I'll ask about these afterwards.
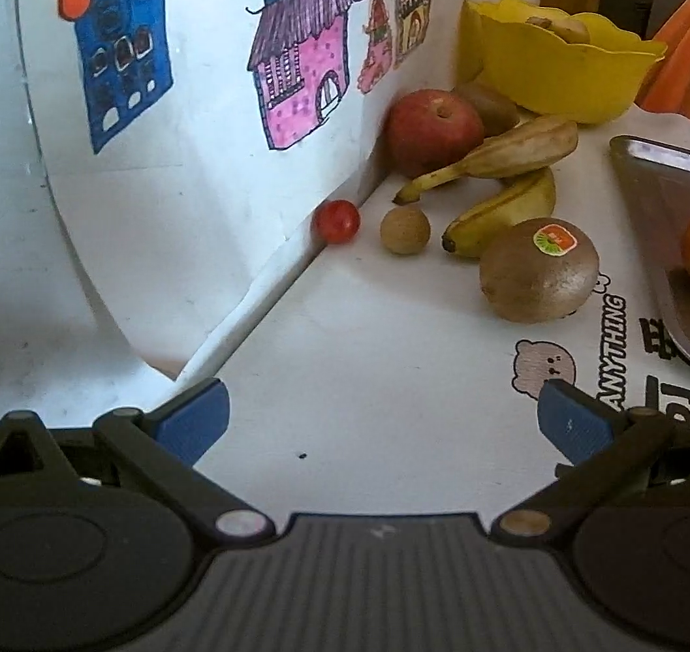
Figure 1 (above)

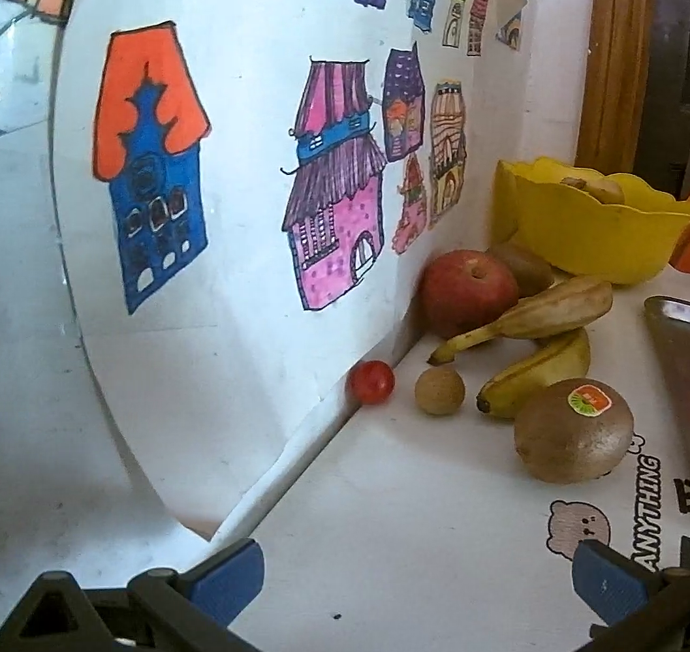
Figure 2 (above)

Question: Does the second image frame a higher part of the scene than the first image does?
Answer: yes

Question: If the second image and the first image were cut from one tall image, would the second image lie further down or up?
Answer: up

